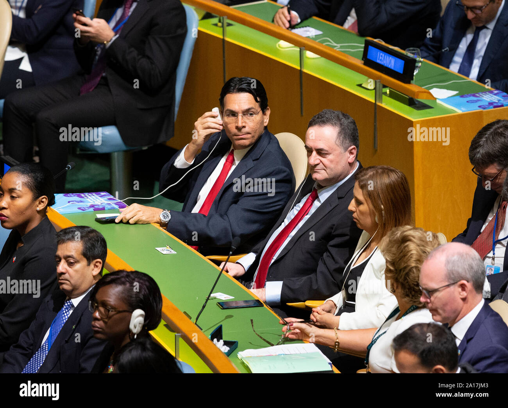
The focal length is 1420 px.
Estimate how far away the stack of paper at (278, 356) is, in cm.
421.5
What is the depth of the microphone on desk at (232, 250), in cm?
501.6
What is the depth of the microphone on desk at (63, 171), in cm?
641.4
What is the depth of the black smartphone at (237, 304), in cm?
499.2
